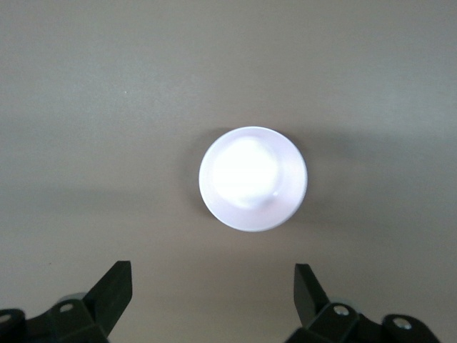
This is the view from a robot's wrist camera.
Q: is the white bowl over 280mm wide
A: nope
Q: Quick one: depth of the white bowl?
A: around 350mm
